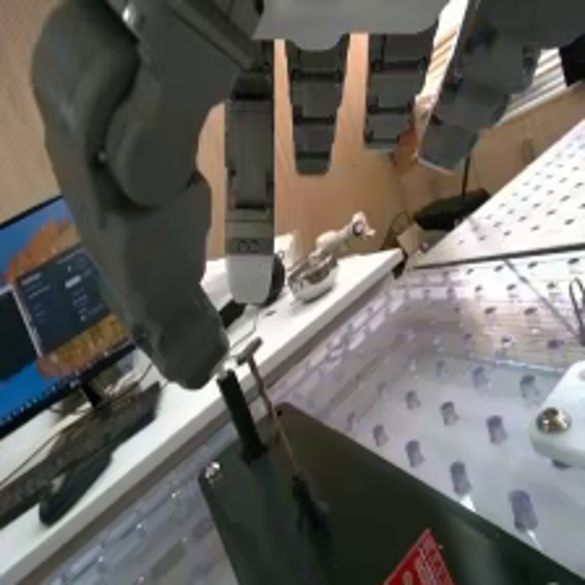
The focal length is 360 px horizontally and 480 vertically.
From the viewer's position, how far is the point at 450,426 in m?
0.164

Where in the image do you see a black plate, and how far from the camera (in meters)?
(359,489), 0.148 meters

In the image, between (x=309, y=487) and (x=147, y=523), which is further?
(x=147, y=523)

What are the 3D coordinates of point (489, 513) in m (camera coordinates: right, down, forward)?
(0.066, 0.057, 0.121)

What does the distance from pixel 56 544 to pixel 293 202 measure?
8.034 feet

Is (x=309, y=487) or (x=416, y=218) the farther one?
(x=416, y=218)

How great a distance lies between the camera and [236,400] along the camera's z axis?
20.9 centimetres

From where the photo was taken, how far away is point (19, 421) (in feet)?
2.558

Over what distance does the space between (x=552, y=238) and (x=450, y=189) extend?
2.932 meters

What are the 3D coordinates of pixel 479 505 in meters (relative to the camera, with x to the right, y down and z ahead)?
(0.065, 0.057, 0.125)

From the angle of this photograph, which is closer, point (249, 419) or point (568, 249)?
point (249, 419)

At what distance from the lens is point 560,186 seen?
0.345 meters

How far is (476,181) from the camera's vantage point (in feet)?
8.873

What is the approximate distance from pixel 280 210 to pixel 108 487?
2.325 metres

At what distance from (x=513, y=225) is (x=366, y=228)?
248.6 centimetres

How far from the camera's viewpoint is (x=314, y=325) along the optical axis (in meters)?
0.643

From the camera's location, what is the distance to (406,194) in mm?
3324

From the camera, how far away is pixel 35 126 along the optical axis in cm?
226.4
